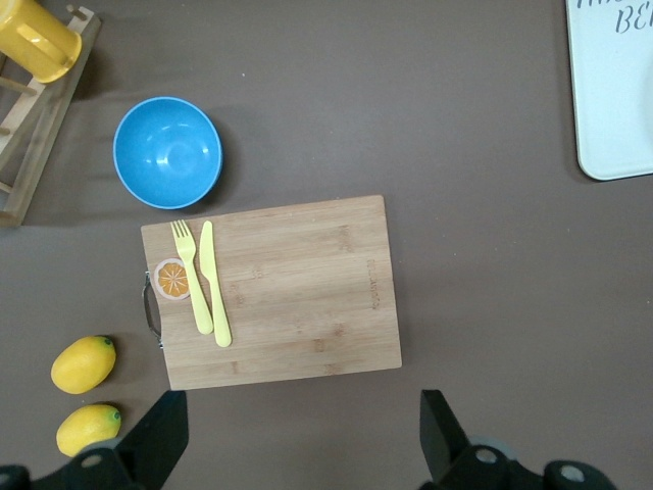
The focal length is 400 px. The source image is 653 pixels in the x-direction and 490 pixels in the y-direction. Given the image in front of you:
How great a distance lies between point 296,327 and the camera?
0.539 metres

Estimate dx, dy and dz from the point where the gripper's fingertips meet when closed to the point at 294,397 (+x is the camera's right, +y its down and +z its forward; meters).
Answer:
(-0.040, 0.150, 0.401)

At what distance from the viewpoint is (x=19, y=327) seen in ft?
1.870

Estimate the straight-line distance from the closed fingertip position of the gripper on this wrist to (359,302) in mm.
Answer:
371

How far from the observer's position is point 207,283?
1.752 feet

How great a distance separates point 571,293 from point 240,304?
45.1 centimetres

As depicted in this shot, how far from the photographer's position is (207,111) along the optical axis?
52.5 centimetres

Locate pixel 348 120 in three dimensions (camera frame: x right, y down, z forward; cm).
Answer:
(2.4, -16.9, 51.9)

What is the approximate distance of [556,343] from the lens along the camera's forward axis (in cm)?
54.3

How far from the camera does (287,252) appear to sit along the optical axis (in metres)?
0.526

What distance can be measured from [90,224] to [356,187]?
374 millimetres

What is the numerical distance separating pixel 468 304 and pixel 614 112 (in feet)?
1.011

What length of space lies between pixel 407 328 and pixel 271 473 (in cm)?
29.6

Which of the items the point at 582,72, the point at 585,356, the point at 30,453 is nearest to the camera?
the point at 582,72

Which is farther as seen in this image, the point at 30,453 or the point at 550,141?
the point at 30,453

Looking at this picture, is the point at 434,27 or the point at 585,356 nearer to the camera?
the point at 434,27

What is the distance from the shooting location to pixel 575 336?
1.773ft

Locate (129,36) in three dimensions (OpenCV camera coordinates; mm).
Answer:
(-265, -281, 517)

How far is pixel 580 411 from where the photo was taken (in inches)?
21.76

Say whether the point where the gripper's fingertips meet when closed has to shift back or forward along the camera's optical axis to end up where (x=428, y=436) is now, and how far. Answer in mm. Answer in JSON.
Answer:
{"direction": "back", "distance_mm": 27}

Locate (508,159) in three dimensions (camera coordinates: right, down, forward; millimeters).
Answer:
(235, -118, 517)

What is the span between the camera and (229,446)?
579mm

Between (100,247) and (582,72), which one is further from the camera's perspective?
(100,247)

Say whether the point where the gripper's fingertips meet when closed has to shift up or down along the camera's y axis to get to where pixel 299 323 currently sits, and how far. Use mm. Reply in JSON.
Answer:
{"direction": "down", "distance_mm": 38}

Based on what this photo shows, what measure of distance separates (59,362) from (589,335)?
716mm

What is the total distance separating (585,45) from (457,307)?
371 millimetres

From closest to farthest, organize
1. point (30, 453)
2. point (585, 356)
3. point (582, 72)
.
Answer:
point (582, 72) < point (585, 356) < point (30, 453)
